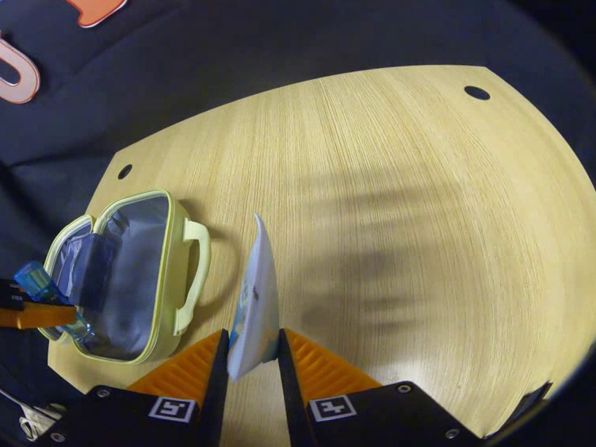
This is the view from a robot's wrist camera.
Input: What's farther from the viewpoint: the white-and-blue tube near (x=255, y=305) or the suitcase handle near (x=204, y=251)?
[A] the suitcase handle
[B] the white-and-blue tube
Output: [A]
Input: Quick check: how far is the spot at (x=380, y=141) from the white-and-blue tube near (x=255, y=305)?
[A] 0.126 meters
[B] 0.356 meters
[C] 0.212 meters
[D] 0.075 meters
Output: [B]
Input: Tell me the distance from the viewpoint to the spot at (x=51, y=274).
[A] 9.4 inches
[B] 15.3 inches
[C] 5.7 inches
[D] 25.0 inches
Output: [B]
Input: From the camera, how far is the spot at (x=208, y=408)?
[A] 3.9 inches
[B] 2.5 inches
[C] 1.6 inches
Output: [B]
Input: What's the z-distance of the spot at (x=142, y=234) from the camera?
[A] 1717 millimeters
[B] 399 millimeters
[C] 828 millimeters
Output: [B]
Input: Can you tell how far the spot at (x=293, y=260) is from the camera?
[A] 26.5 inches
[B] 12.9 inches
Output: [B]
